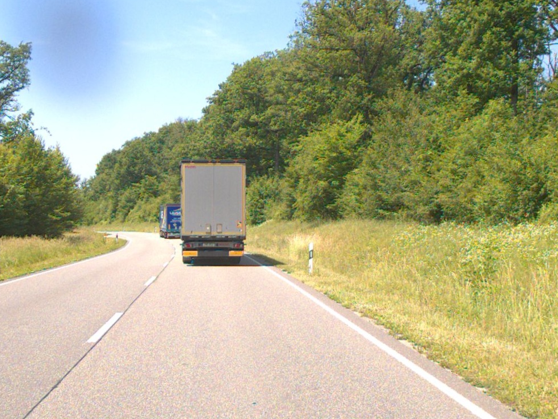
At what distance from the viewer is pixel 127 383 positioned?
8783mm

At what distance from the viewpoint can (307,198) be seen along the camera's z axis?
219 ft

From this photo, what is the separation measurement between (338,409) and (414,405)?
0.73m

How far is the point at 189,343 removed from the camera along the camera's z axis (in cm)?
1195

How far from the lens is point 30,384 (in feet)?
28.7

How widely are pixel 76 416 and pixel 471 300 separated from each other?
1160 cm

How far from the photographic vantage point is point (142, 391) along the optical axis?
839 cm

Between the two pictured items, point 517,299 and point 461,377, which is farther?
point 517,299

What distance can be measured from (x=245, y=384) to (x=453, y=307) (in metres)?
9.10

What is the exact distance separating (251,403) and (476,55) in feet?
185

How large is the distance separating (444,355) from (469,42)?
51.8 m

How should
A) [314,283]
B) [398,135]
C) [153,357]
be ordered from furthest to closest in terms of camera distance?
[398,135] > [314,283] > [153,357]

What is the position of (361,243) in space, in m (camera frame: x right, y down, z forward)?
(3.73, 1.47, 42.00)

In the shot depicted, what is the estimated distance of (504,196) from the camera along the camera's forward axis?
30.0 m

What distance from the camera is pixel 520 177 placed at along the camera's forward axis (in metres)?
28.7

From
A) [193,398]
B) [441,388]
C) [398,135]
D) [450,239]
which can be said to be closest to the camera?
[193,398]

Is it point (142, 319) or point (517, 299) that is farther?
point (517, 299)

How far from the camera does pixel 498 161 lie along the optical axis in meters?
30.5

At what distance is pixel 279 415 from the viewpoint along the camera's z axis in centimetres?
754

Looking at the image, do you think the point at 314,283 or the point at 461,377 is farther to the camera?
the point at 314,283

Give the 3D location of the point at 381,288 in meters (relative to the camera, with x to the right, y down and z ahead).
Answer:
(2.67, 1.96, 24.08)

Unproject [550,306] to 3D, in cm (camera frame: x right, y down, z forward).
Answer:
(477, 163, 1633)

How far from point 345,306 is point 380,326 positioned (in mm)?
3520
